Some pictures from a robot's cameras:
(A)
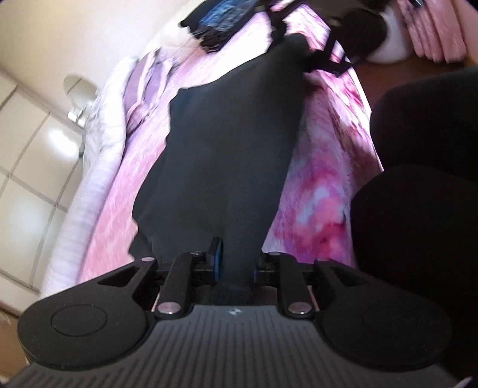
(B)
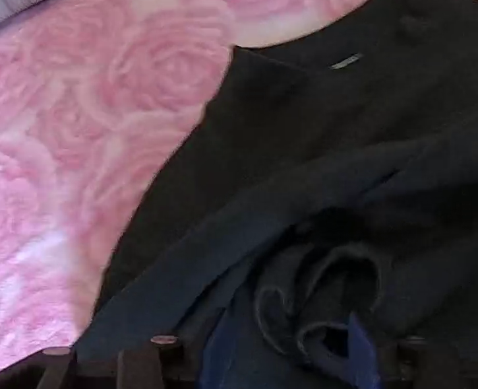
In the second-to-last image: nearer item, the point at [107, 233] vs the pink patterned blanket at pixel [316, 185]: pink patterned blanket at pixel [316, 185]
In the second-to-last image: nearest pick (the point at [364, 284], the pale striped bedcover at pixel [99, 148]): point at [364, 284]
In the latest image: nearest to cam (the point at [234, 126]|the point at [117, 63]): point at [234, 126]
